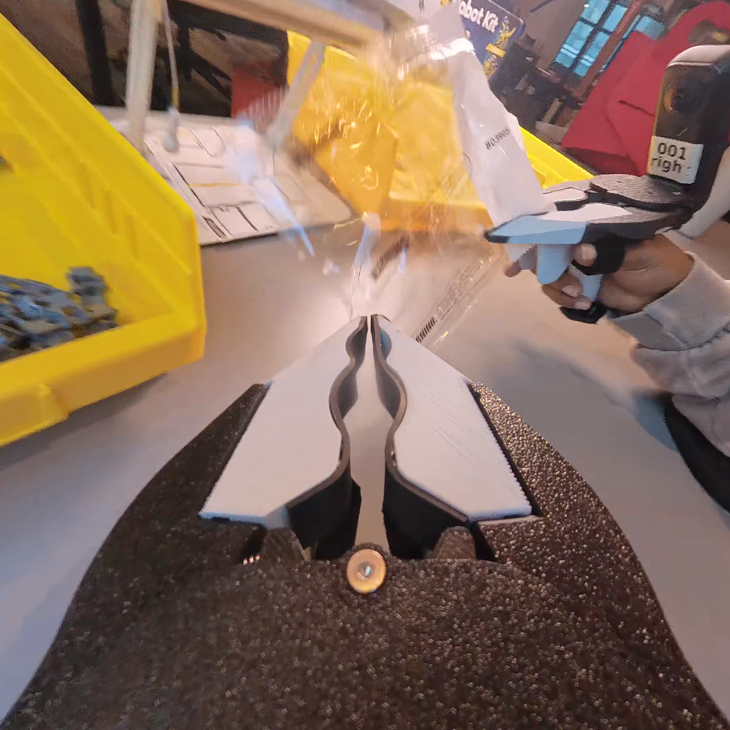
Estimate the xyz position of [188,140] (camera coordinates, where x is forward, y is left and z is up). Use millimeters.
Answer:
(327, 169, 217)

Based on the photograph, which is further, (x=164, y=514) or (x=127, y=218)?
(x=127, y=218)

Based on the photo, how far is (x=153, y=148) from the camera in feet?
0.972

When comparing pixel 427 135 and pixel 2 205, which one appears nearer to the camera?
pixel 427 135

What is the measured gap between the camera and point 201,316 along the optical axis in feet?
0.559

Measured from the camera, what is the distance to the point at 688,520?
271 mm

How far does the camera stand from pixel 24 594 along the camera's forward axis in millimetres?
135

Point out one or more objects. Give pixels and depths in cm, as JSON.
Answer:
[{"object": "blue printed box", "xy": [484, 21], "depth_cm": 51.6}]

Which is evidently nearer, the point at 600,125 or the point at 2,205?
the point at 2,205

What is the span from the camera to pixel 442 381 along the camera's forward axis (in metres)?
0.098

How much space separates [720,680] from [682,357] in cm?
23.6

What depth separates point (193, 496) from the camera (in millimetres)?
69

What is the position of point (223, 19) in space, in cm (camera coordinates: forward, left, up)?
(155.5, 65.4, 160.9)

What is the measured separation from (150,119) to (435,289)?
34.4cm

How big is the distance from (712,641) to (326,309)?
0.344m

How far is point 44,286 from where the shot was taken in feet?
0.656

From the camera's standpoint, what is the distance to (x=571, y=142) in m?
0.876

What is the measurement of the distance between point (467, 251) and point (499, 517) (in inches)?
7.82
